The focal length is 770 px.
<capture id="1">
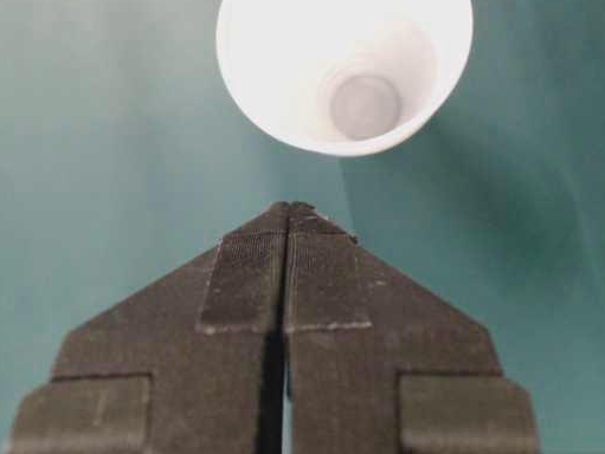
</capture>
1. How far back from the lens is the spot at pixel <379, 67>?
12.1 in.
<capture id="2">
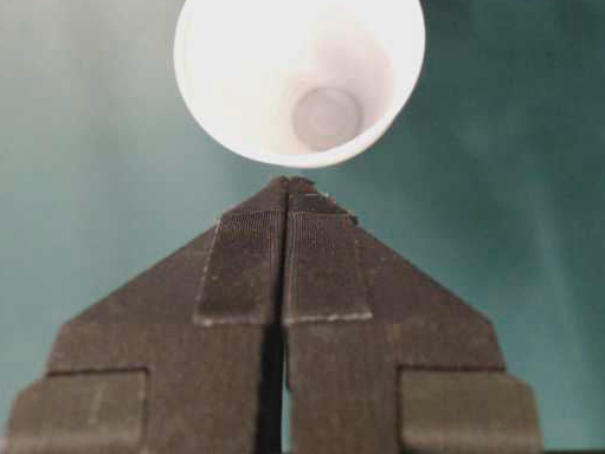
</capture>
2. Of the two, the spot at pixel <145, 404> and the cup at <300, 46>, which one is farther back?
The cup at <300, 46>.
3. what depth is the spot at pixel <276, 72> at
11.6 in.
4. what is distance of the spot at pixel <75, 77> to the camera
13.1 in.
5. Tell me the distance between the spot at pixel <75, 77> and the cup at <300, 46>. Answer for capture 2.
4.2 in.
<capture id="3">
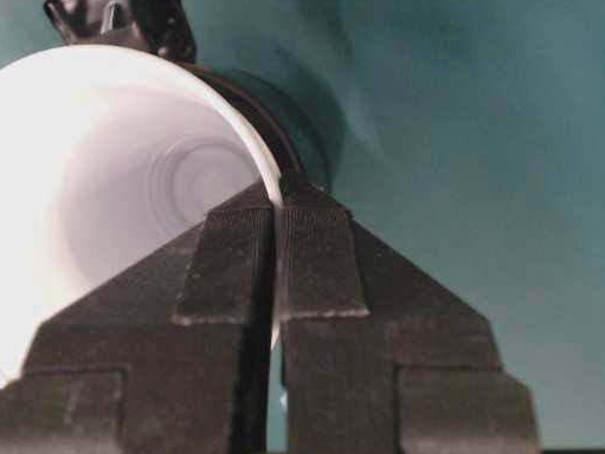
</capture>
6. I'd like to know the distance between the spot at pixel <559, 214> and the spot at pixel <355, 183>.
2.5 in.
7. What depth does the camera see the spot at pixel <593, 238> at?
9.4 in.
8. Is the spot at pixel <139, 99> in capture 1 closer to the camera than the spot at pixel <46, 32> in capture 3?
No.
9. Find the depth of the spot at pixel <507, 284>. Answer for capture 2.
11.4 in.
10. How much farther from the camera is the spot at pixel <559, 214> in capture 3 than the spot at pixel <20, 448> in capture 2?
6.1 in.
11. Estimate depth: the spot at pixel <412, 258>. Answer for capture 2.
11.7 in.
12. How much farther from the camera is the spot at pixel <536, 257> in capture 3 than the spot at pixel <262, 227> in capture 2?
4.7 in.
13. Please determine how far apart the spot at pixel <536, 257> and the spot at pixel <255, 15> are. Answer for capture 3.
4.6 in.
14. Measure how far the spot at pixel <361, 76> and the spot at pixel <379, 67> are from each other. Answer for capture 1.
0.3 in.
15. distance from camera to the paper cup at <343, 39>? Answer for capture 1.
11.7 in.
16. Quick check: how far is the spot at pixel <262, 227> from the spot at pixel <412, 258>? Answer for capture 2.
7.1 in.
